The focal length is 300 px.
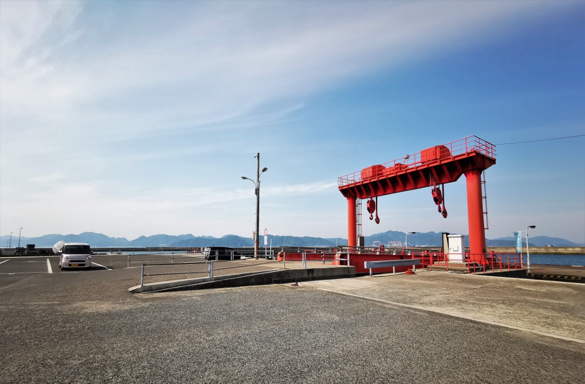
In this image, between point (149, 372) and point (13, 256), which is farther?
point (13, 256)

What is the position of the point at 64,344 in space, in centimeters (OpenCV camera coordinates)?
(-394, 263, 523)

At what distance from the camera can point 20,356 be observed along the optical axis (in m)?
4.68

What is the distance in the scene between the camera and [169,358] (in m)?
4.62

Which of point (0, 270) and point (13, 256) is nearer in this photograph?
point (0, 270)

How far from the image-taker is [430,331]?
611cm

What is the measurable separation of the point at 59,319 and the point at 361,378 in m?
6.81

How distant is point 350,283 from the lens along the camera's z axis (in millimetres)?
13539

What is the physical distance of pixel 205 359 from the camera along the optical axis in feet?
15.1

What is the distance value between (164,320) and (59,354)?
2.23 meters

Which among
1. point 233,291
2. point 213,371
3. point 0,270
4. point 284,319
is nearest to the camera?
point 213,371

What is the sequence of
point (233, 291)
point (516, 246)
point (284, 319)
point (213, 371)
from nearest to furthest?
point (213, 371), point (284, 319), point (233, 291), point (516, 246)

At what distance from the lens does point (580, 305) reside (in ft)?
29.2

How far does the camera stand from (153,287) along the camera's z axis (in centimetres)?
1091

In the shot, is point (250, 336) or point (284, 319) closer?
point (250, 336)

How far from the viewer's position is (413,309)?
8.15 m

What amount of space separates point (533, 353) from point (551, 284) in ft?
35.2

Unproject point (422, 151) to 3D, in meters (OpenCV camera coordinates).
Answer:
(10.95, -3.42, 25.34)

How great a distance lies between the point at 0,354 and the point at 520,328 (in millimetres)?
9575

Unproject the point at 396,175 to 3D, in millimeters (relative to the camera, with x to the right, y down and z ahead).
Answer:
(9398, -1461, 27172)

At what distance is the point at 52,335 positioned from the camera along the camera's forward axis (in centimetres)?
569

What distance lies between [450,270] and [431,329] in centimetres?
1605

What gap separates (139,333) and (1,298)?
280 inches
